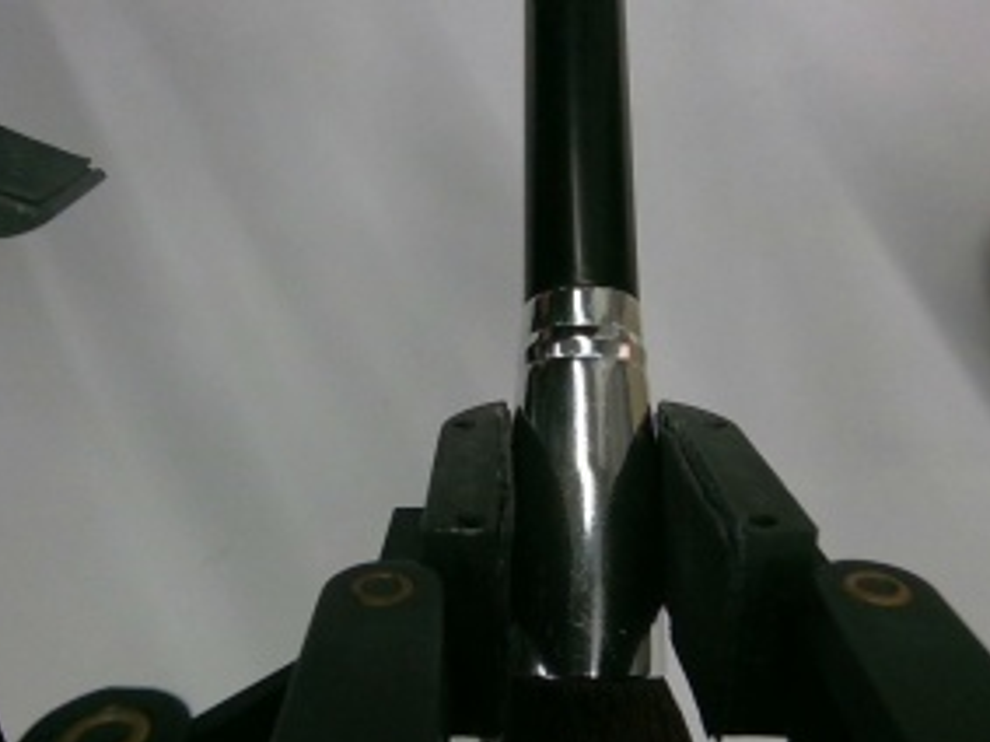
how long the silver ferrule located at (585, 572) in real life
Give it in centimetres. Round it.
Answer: Best guess, 4 centimetres.
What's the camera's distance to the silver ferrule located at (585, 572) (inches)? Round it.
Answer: 3 inches or so.
